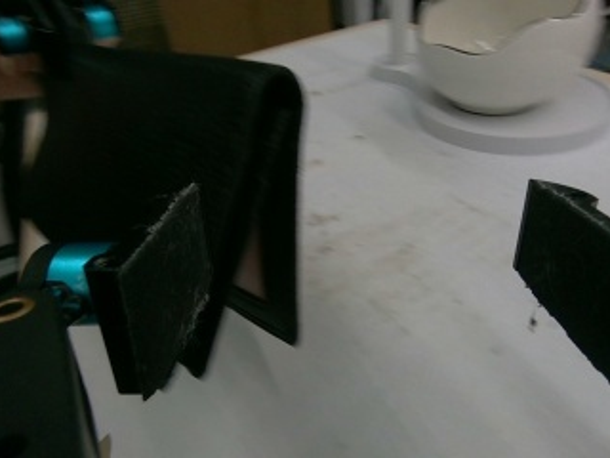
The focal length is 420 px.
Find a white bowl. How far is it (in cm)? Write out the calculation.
Pixel: (508, 50)
Endpoints: (420, 57), (589, 57)
Size in pixels = 589 - 420 = 169 px
Actual size ~ 12.3 cm
Depth = focal length * actual size / size in pixels = 420 * 12.3 / 169 = 30.6 cm
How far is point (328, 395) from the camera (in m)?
0.180
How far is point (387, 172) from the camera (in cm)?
31.3
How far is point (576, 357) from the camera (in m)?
0.181
